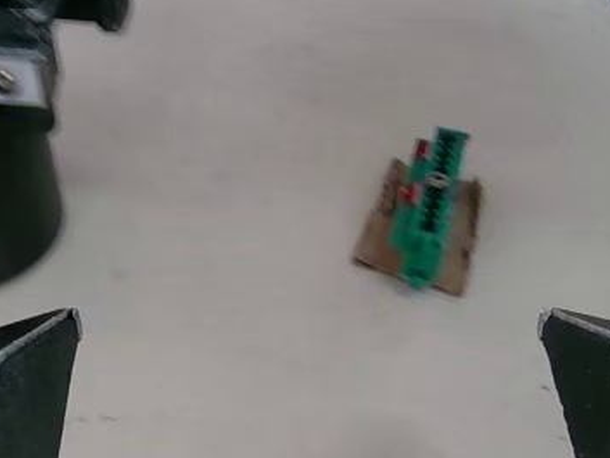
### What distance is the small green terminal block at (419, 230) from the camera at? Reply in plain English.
From where the picture was taken, the small green terminal block at (419, 230) is about 6.2 inches away.

